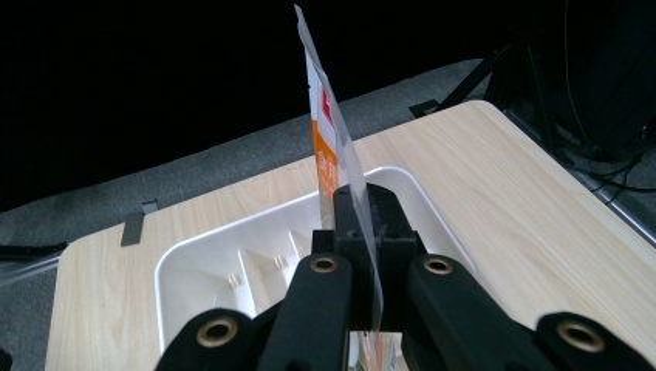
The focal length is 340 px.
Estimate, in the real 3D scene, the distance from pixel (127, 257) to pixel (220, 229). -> 17.9 cm
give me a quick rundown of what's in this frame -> A black gripper is holding a thin packet with orange, white and red printing, seen nearly edge-on. Below it is a white divided tray on a light wood table. Behind the table there's grey carpet and a very dark background, with some cables on the right.
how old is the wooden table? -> Can't tell the table's age from a photo.
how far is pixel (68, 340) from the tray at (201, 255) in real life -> 17.9 cm
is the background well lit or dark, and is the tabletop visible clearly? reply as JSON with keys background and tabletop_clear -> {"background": "dark", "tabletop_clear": true}
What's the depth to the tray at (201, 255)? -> 30.6 cm
